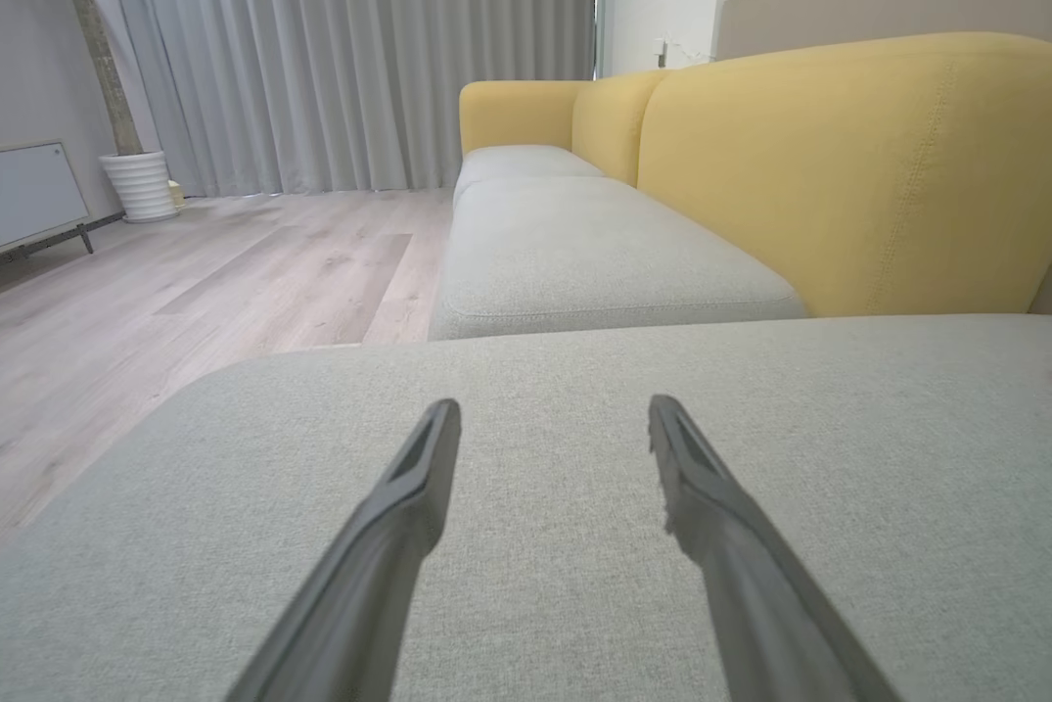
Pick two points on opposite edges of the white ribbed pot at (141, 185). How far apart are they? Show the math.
Physical size: about 27.1 cm
Edge pixels: (117, 191), (167, 179)
Size in the image = sqrt((167 - 117)^2 + (191 - 179)^2) = 51 px
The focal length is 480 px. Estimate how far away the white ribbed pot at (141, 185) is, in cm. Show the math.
Depth = focal length * physical size / size in the image = 480 * 27.1 / 51 = 255.1 cm
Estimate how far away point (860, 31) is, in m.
1.011
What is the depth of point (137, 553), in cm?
25.9
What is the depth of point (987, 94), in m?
0.538
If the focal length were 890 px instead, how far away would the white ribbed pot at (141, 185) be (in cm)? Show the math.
Depth = focal length * physical size / size in the image = 890 * 27.1 / 51 = 472.9 cm
